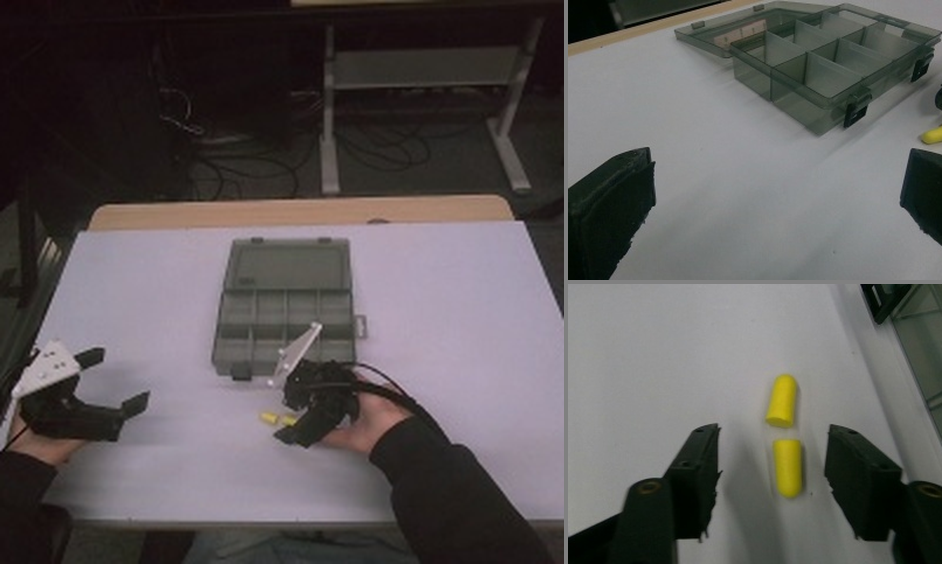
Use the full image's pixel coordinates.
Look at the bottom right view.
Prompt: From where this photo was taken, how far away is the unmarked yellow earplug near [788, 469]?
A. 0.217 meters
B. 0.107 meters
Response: B

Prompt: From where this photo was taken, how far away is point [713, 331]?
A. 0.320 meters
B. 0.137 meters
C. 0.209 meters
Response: B

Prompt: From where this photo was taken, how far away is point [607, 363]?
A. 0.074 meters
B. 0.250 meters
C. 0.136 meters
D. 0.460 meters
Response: C

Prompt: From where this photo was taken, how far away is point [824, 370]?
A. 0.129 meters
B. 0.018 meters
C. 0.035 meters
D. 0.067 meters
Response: A

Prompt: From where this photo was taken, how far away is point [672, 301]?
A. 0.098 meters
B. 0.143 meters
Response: B

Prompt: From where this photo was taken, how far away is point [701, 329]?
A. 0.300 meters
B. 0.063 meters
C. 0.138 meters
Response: C

